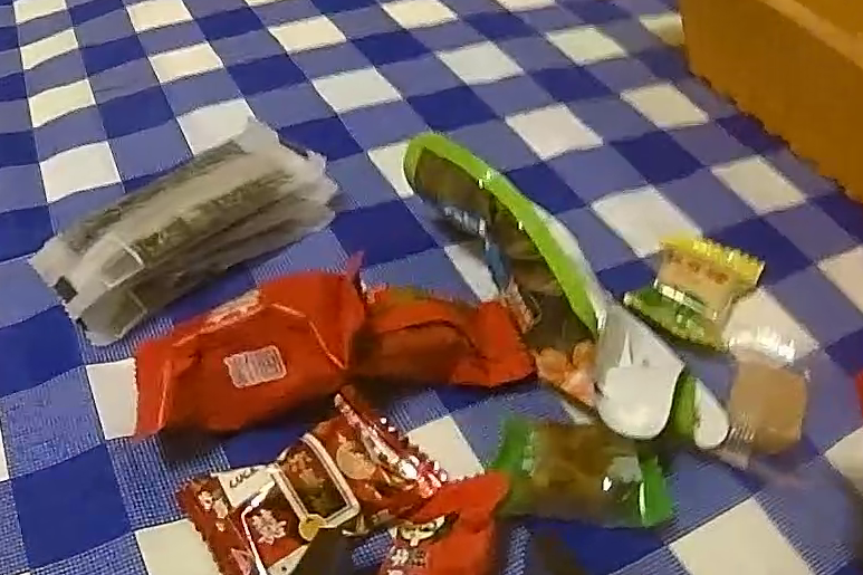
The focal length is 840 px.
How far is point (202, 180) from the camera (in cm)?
24.1
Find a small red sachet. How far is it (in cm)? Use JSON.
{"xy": [434, 574], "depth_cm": 16.5}
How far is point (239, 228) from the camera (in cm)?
23.8
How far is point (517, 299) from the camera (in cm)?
21.7
